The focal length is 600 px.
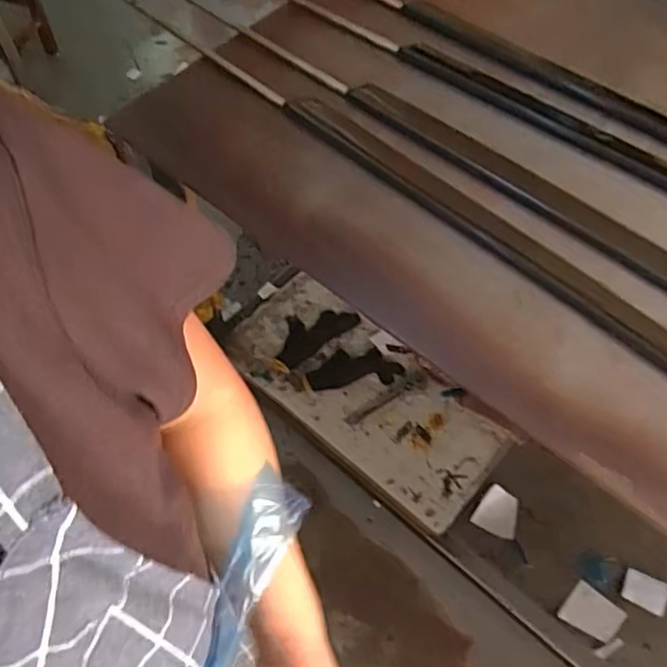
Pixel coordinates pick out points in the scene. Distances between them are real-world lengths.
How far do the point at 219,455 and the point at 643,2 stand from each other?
3.278 ft

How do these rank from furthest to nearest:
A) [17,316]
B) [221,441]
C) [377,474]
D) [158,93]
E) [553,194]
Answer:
1. [377,474]
2. [158,93]
3. [553,194]
4. [221,441]
5. [17,316]

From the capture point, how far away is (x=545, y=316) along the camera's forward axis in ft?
2.15

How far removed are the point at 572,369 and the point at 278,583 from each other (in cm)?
37.9

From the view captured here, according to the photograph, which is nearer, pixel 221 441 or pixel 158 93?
pixel 221 441

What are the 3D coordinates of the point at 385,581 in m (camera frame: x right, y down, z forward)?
(0.108, 0.517, 1.255)

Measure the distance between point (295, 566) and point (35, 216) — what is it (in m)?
0.31

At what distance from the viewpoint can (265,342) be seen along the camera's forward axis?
1.31 meters

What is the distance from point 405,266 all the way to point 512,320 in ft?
0.44

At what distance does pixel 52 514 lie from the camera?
0.20m

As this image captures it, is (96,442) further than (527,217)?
No

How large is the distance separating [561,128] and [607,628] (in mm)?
972

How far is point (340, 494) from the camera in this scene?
4.370 feet

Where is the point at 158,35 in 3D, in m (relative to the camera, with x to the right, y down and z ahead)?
(-0.572, -0.972, 1.955)

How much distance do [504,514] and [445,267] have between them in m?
0.79

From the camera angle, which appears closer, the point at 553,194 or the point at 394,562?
the point at 553,194

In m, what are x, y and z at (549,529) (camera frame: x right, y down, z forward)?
(0.453, 0.412, 1.283)

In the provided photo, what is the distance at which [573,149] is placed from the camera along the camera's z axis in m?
0.79

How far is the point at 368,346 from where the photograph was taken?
130.0 cm

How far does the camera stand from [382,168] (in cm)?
77.3

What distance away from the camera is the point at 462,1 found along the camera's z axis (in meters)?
1.16

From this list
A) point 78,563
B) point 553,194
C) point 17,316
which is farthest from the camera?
point 553,194

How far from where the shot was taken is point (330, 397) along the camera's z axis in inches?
48.71
